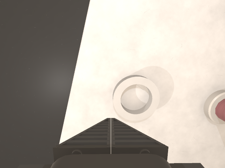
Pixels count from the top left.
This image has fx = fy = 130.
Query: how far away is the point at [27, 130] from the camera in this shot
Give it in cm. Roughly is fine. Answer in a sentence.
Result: The depth of the point at [27, 130] is 110 cm.
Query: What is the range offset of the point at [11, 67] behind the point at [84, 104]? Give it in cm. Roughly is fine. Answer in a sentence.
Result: The depth gap between the point at [84, 104] and the farther point at [11, 67] is 64 cm.
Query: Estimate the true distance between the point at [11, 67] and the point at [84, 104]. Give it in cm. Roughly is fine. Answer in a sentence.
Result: distance from the point at [11, 67] to the point at [84, 104] is roughly 96 cm
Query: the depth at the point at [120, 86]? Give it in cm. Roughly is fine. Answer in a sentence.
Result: Relative to the camera, the point at [120, 86] sits at a depth of 30 cm.
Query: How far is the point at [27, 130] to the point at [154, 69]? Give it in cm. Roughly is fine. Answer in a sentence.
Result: As the crow flies, the point at [27, 130] to the point at [154, 69] is 122 cm.
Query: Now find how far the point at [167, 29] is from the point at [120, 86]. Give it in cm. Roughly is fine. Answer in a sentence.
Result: The real-world distance between the point at [120, 86] and the point at [167, 29] is approximately 17 cm.
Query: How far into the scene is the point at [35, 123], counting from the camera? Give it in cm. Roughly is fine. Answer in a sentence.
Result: In camera coordinates, the point at [35, 123] has a depth of 109 cm.
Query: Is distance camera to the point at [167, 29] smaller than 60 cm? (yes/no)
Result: Yes
